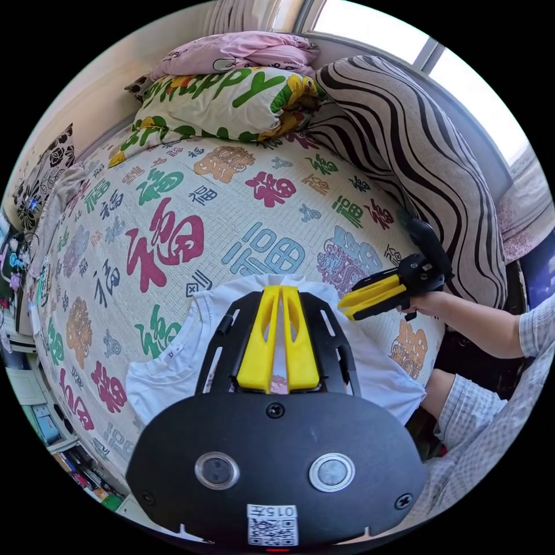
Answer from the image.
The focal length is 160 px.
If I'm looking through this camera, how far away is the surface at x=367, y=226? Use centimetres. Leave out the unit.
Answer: 44.2
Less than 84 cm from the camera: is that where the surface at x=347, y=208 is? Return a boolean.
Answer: True
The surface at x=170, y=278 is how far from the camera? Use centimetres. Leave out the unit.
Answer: 30.5
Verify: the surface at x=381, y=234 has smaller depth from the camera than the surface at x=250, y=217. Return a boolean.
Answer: False
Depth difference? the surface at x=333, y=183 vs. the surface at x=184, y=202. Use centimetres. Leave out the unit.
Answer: 11.0
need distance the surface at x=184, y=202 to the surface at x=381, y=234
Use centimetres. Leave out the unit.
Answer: 59.3
